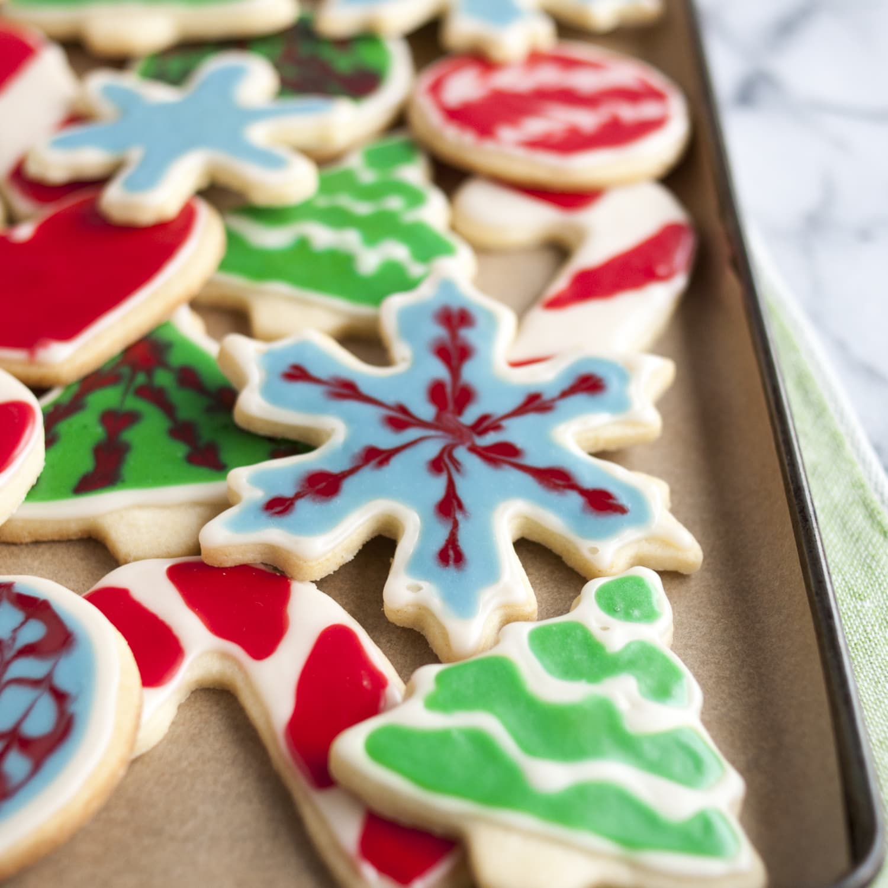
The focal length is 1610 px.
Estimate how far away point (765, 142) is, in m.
0.43
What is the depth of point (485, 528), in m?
0.28
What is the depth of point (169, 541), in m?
0.29
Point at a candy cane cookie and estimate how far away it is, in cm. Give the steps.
Position in the image: (598, 266)
Edges: (454, 209), (679, 296)
Apparent size = √((679 − 454)² + (296 − 209)²) = 241 px
True size ≈ 5.2 cm
Distance = focal length × true size ÷ apparent size = 1610 × 5.2 ÷ 241 = 34.7 cm
